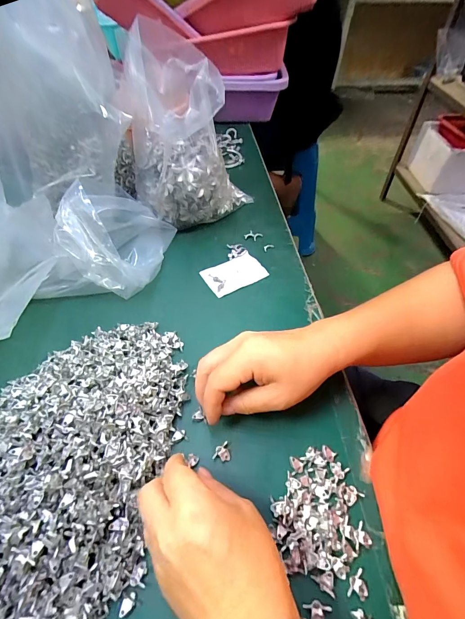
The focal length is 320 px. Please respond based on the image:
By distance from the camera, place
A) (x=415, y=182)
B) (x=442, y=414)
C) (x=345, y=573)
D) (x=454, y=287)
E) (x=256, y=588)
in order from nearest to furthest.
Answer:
(x=256, y=588)
(x=442, y=414)
(x=345, y=573)
(x=454, y=287)
(x=415, y=182)

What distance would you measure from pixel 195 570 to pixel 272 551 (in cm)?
4.7

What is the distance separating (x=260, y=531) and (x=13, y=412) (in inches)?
8.85

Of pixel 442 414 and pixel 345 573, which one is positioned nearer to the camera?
pixel 442 414

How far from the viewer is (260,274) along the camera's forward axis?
42.6 centimetres

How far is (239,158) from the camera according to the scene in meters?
0.614

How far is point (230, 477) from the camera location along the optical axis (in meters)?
0.270

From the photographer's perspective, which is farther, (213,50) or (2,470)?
(213,50)

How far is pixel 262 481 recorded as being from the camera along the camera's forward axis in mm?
269

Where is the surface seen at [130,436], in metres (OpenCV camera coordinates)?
(-0.087, 0.108, 0.270)

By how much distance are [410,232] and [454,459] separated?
164.9 centimetres

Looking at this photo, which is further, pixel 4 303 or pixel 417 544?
pixel 4 303

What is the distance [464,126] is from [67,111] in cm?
146.9

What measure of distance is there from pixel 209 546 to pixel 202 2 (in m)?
0.714

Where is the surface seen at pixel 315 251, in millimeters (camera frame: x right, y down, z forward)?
(384, -269, 1468)

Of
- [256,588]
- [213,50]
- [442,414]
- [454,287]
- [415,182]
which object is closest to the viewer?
[256,588]

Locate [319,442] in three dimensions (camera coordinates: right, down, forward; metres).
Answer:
(0.079, 0.122, 0.290)

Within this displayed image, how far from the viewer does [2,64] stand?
14.33 inches

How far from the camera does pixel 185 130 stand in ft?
1.235

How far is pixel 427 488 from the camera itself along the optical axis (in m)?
0.195

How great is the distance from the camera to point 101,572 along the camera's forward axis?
0.222 metres

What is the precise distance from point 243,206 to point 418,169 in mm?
1258

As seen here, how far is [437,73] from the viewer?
1.119 metres
